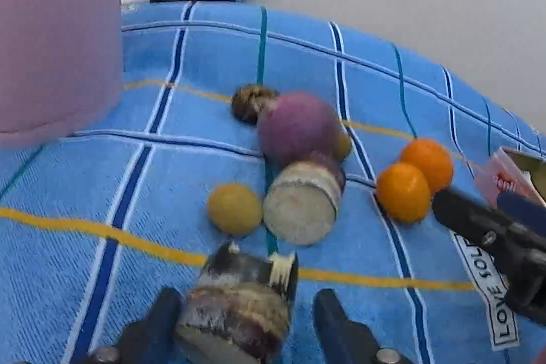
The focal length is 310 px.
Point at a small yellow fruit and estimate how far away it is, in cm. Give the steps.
Position in the image: (235, 208)
Edge pixels: (207, 212), (261, 208)
Apparent size = √((261 - 207)² + (212 - 208)²) = 54 px
Real size ≈ 2.6 cm
Distance from the camera = focal length × real size / apparent size = 310 × 2.6 / 54 = 14.9 cm
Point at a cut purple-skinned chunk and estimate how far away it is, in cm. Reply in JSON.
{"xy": [237, 322], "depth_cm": 8.8}
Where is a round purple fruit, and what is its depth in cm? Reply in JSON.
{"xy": [297, 126], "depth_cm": 15.2}
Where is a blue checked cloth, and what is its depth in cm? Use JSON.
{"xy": [41, 272], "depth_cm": 11.1}
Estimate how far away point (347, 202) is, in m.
0.182
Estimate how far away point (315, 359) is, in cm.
11.5
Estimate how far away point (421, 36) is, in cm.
97.5
